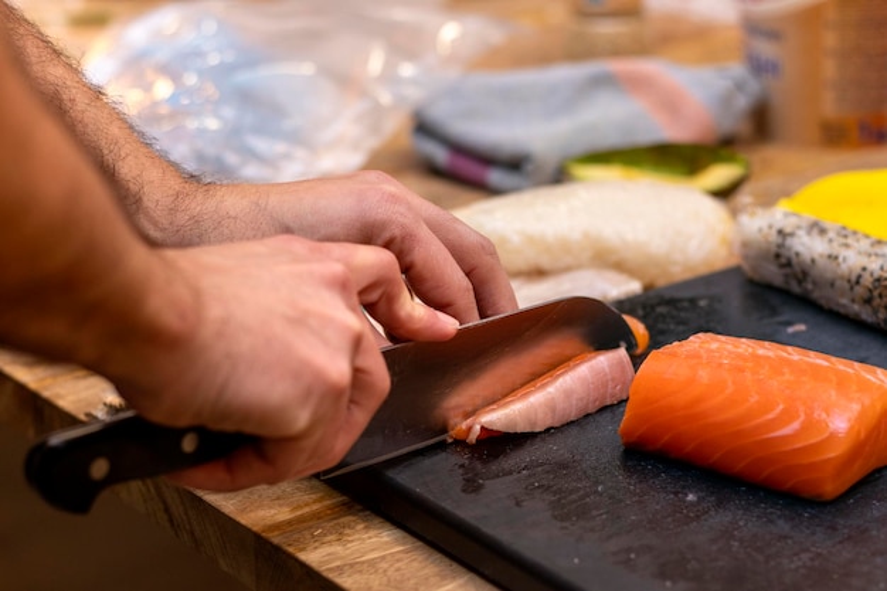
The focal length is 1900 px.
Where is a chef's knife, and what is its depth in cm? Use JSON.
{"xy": [387, 434], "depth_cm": 80.1}
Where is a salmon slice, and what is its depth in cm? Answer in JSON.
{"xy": [554, 397], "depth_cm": 82.4}
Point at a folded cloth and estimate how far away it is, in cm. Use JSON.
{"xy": [574, 115], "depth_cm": 128.7}
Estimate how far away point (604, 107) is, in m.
1.291
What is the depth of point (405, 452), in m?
0.810
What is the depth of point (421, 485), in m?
0.779
